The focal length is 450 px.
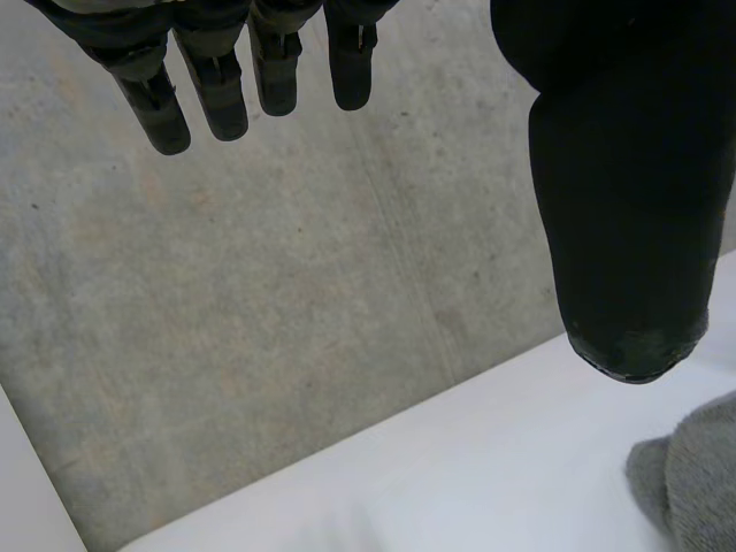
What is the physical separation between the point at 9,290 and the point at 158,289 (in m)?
0.180

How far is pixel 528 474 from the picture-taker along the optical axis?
17.83 inches

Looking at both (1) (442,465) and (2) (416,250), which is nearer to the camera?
(1) (442,465)

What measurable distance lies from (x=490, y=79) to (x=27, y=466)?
0.842 metres

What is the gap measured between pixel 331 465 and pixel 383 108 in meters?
0.521

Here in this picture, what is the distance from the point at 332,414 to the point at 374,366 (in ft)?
0.314

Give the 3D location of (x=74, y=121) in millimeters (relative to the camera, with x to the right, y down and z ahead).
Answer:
(-386, -208, 585)

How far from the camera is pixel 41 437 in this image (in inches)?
23.51

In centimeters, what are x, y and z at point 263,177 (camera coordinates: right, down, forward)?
(-15.0, -14.6, 64.4)

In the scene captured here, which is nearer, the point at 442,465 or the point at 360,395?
the point at 442,465

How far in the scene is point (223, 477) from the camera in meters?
0.651

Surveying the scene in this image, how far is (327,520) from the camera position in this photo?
0.501 metres

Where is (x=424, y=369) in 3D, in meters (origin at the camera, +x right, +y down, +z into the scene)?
(0.088, 0.142, 0.714)

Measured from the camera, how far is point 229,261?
0.640 m

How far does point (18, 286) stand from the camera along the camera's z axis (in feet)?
1.910

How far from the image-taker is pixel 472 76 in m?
0.706

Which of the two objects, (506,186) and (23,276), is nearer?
(23,276)

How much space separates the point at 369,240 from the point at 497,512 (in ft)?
1.316

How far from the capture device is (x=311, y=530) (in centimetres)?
49.4

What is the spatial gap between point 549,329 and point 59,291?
737mm

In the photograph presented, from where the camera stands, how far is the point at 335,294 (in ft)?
2.220
